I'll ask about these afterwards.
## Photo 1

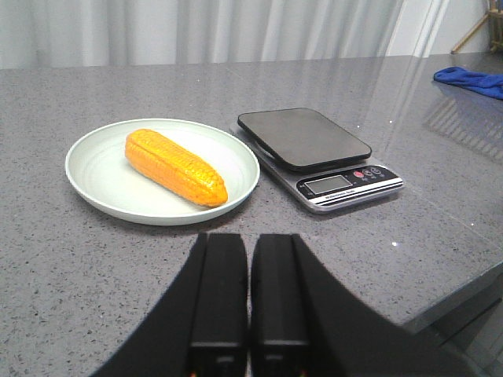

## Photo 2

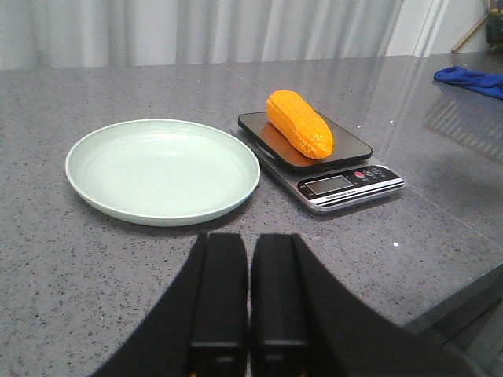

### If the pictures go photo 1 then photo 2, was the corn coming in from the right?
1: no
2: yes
1

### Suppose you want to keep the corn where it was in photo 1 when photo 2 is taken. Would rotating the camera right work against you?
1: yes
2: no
2

